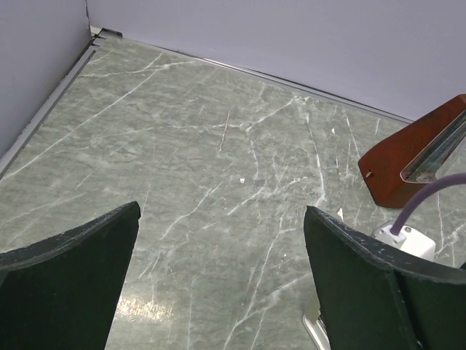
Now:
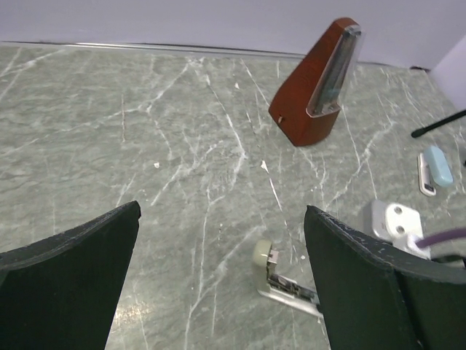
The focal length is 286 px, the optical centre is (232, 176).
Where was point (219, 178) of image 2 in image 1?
[295, 210]
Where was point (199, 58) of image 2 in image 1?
[304, 97]
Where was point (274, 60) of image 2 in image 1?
[376, 117]
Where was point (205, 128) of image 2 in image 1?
[294, 161]
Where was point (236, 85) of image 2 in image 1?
[332, 130]
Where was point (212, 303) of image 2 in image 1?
[256, 326]
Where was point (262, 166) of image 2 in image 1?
[338, 213]
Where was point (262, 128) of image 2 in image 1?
[347, 177]
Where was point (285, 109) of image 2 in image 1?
[377, 165]
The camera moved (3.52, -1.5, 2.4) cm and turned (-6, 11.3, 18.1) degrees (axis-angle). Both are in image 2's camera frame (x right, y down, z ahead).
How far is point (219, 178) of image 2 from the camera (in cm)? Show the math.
In image 1: (295, 210)
Lens distortion: small
Without the rotation = (295, 210) rotated by (6, -11.3, -18.1) degrees = (241, 168)
Disparity in x = 241 - 219 = 22 px
Pixels from centre = 241 - 232 = 9 px
Depth = (focal length * move right - pixels from centre * move ahead) / disparity = (286 * 3.52 - 9 * 2.4) / 22 = (1006.72 - 21.6) / 22 = 985.12 / 22 = 44.8 cm
